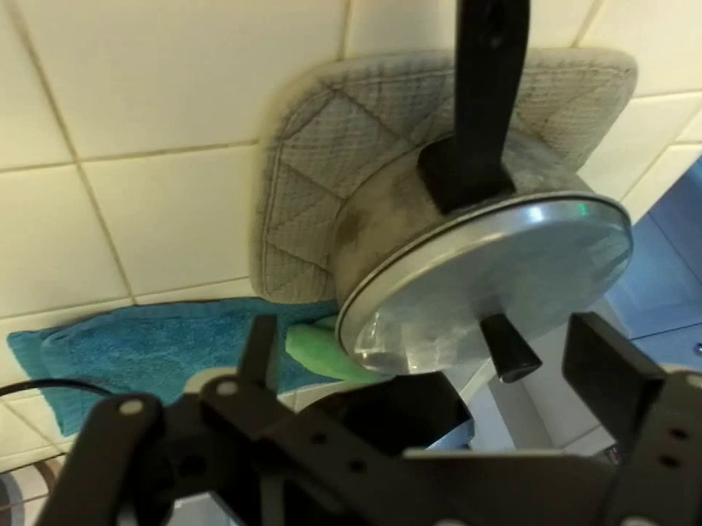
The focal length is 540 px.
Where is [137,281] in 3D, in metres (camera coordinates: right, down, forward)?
(-0.121, 0.011, 0.300)

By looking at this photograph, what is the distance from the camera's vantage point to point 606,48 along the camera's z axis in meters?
0.254

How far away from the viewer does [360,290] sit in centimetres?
24.7

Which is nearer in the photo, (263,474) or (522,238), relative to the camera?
(263,474)

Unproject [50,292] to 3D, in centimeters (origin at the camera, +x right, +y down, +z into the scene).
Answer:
(-16.5, 1.6, 28.7)

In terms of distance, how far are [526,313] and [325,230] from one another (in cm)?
11.7

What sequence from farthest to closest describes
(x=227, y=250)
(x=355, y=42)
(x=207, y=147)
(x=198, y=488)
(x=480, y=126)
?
(x=227, y=250) → (x=207, y=147) → (x=355, y=42) → (x=480, y=126) → (x=198, y=488)

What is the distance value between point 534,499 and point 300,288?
0.256 metres

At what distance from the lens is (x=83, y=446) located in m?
0.094

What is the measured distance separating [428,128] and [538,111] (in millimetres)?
57

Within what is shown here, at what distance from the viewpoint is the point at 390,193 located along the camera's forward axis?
254 mm

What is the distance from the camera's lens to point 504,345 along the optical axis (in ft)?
0.909

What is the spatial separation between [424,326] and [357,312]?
4.1cm

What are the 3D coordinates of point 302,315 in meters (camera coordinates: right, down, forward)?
(-0.034, 0.036, 0.366)

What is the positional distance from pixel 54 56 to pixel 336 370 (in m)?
0.268

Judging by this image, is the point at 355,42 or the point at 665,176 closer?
the point at 355,42

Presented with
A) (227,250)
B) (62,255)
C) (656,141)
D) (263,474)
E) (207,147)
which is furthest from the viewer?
(656,141)

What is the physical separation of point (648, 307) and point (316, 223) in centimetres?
167.9

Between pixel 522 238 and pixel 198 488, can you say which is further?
pixel 522 238

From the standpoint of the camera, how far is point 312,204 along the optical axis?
26.5 cm

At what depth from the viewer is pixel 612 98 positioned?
271 mm

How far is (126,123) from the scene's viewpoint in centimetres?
21.2

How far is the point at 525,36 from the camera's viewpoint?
0.160m
